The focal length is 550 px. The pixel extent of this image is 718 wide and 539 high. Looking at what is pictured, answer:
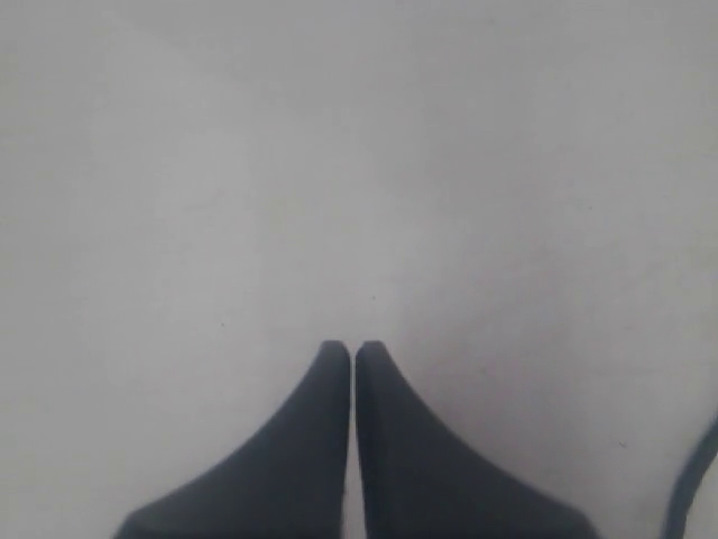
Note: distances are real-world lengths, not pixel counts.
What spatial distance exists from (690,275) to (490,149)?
106 millimetres

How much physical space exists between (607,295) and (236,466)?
0.736ft

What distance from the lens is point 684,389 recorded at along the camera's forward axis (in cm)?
23.9

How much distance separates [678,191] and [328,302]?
0.564 feet

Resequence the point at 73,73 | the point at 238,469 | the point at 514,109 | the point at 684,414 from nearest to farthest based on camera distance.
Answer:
the point at 238,469 → the point at 684,414 → the point at 514,109 → the point at 73,73

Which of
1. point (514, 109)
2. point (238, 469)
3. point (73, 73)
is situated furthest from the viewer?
point (73, 73)

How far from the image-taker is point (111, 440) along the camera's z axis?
0.28 metres

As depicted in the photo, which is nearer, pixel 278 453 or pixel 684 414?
pixel 278 453

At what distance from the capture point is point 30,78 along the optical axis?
343mm

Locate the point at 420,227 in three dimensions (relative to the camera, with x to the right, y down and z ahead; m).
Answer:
(0.032, -0.009, 0.276)

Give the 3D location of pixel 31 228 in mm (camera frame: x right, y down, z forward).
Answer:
(-185, -9, 318)

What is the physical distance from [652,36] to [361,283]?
0.19m

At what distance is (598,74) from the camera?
0.28m

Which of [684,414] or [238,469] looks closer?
[238,469]

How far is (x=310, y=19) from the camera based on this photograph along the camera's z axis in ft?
1.04

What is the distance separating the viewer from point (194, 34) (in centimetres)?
32.9

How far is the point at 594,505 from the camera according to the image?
0.779ft

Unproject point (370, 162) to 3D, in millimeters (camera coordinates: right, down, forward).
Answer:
(7, -43, 289)

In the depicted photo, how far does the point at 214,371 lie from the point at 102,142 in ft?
0.49

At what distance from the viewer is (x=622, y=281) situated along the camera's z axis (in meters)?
0.25

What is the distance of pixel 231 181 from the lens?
0.30m

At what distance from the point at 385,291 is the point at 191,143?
0.458ft

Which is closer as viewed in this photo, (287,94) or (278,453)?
(278,453)
